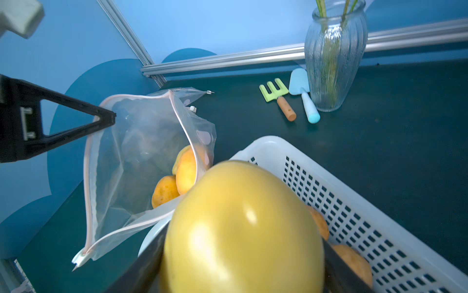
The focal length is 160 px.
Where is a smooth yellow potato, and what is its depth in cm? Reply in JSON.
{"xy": [242, 243], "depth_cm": 6.0}
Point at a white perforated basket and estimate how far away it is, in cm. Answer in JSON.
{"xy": [408, 267], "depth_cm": 16.6}
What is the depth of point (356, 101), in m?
0.40
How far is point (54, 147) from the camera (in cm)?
16.3
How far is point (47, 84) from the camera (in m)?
0.49
